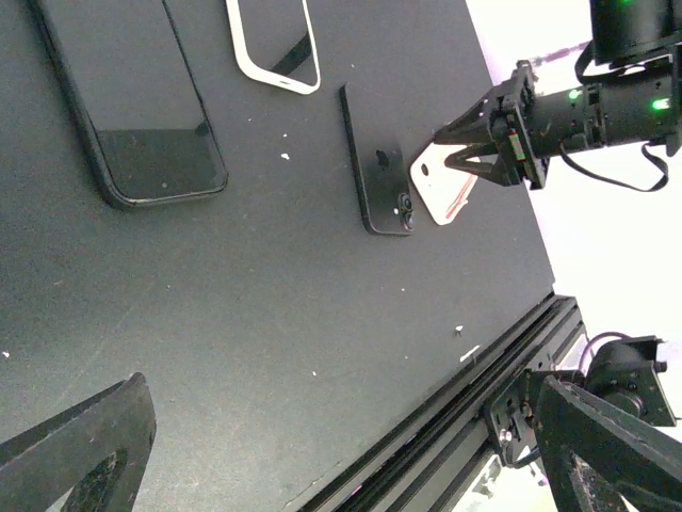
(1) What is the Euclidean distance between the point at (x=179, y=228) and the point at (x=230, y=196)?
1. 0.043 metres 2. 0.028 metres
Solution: 1
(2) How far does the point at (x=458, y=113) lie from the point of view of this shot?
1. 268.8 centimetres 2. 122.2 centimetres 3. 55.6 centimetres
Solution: 3
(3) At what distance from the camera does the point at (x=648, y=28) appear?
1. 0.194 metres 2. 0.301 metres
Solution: 2
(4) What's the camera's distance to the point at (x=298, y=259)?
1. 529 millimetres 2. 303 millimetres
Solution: 2
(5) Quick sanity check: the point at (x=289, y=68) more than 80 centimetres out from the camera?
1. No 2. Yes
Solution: 1
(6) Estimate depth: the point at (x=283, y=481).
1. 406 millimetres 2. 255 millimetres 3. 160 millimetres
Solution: 2
